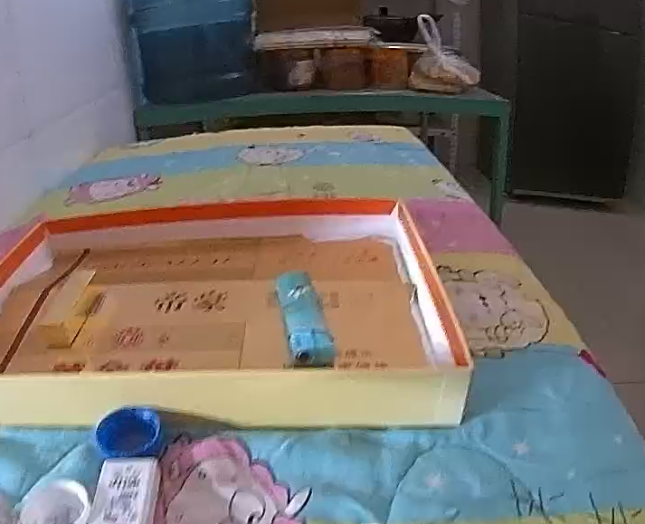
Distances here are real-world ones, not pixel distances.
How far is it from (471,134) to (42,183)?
2111mm

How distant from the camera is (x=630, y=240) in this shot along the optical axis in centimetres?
190.4

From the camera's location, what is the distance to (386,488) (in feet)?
0.712

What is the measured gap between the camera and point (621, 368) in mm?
1168

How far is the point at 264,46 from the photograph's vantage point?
1.177 meters

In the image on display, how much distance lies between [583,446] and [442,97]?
102.5 cm

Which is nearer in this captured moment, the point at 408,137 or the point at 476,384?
the point at 476,384

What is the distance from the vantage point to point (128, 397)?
0.783 feet

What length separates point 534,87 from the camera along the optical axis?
199.1 centimetres

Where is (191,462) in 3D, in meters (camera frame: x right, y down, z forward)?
(-0.057, 0.086, 0.224)

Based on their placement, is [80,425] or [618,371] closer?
[80,425]

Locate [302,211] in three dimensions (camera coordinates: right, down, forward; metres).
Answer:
(-0.015, -0.041, 0.442)

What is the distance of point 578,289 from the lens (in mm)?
1519

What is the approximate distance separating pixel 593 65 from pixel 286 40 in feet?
4.686

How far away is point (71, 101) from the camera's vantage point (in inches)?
30.83

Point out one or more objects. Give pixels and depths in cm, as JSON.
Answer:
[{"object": "white printed box", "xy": [126, 501], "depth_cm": 19.4}, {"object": "shallow orange-rimmed box lid", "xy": [182, 401], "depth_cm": 24.0}, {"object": "tan carton", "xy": [69, 313], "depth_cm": 31.3}, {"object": "blue cap", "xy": [128, 433], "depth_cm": 23.7}, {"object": "white lid", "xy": [55, 510], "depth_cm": 19.2}]

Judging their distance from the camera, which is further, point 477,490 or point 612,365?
point 612,365

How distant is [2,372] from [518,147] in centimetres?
211.4
